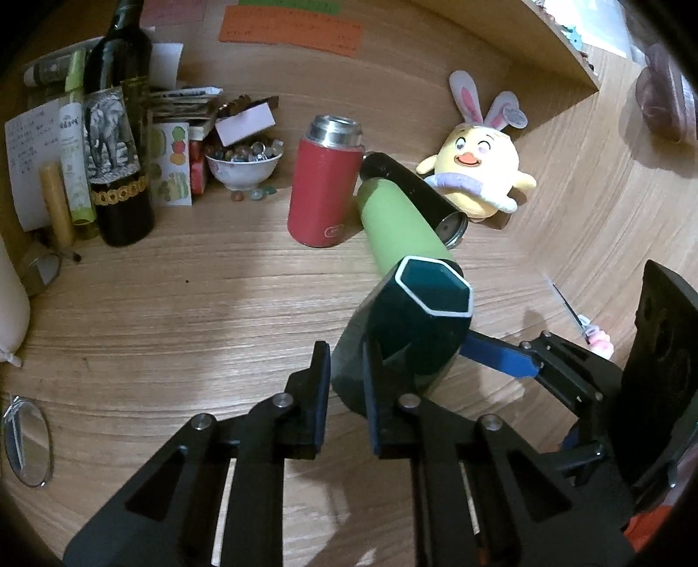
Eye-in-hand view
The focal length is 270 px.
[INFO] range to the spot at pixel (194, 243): 236 millimetres
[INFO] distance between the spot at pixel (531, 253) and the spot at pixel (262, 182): 479 millimetres
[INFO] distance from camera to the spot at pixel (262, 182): 360 millimetres
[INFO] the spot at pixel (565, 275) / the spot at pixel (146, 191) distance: 598 millimetres
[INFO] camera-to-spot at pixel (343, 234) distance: 308 millimetres
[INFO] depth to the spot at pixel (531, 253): 413 millimetres
